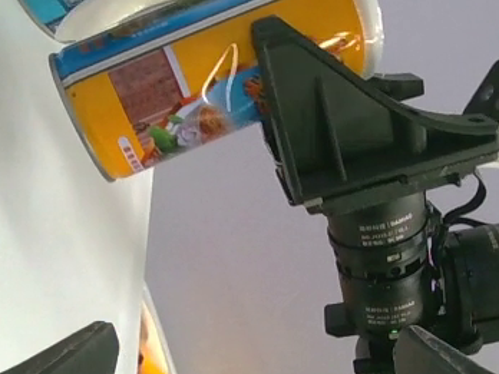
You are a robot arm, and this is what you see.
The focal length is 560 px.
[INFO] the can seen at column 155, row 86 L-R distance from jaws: left 4.2 centimeters
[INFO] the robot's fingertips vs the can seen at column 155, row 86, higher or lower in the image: lower
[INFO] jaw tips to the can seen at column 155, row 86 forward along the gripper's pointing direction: 13.2 centimeters
